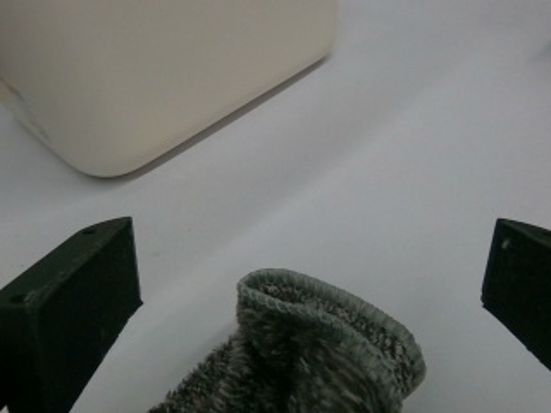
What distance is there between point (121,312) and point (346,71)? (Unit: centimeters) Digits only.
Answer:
28.6
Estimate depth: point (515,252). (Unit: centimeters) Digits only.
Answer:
8.5
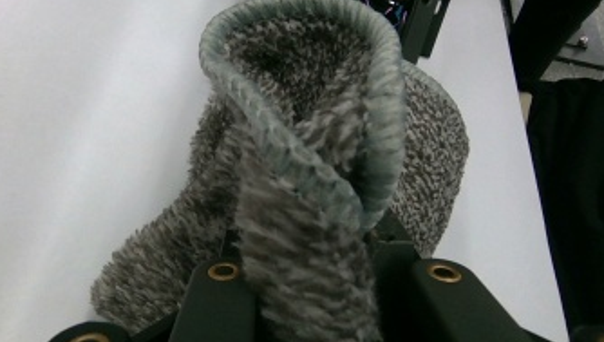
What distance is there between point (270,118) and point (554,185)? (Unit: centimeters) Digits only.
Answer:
29.1
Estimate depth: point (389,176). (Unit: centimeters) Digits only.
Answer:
7.8
